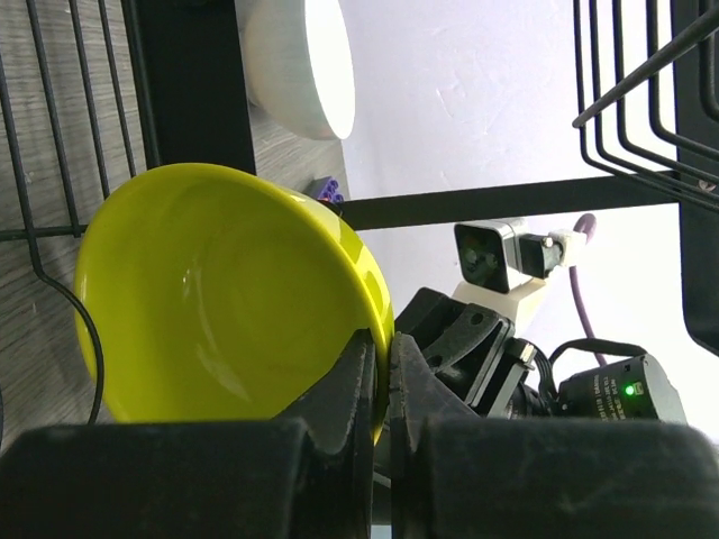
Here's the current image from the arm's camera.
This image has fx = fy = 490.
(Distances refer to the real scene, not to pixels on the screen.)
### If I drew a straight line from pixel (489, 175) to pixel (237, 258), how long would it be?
20.6 inches

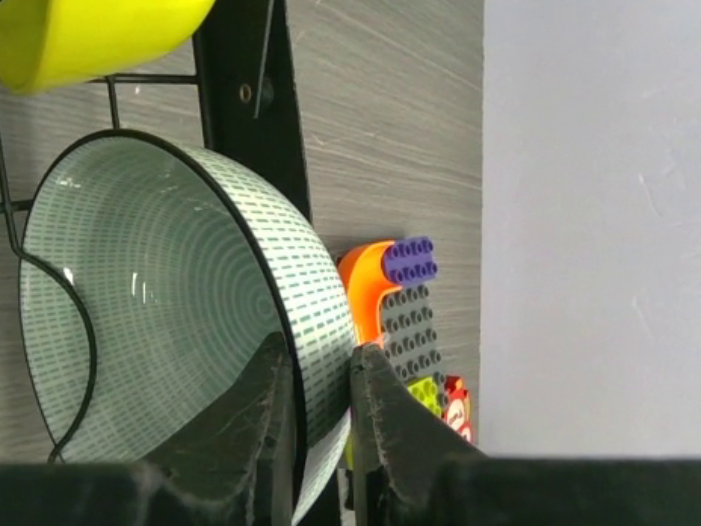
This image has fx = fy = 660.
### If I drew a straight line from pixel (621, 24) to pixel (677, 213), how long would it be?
6.6 inches

